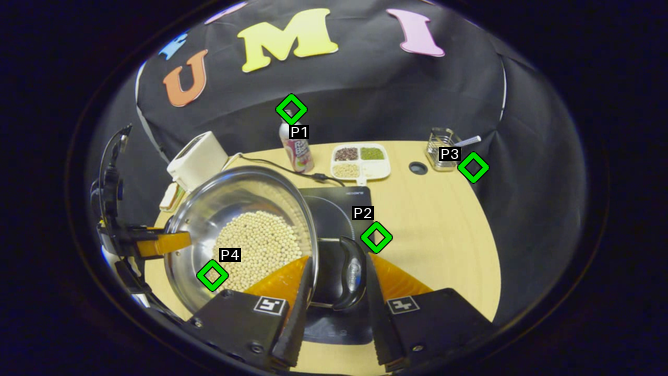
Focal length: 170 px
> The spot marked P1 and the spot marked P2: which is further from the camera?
The spot marked P1
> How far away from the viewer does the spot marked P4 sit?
Approx. 18.4 centimetres
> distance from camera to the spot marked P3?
Approx. 63.6 centimetres
